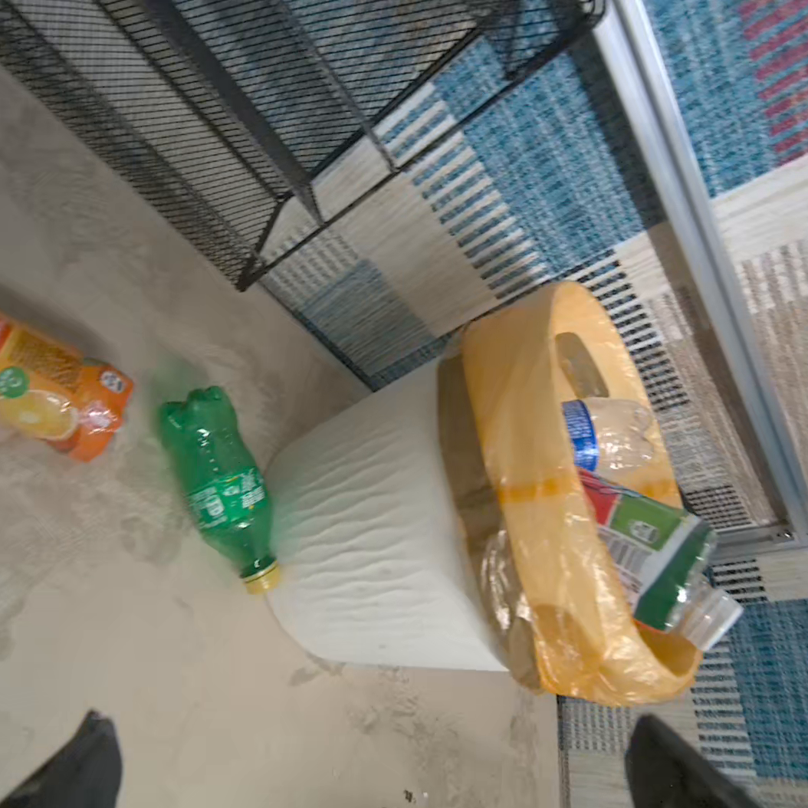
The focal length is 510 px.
To centre the bottle at (215, 468) in the shot, which way should the camera pan, left or right? left
Which vertical rule-of-thirds line is the bottle at (215, 468) farther from: right or left? right
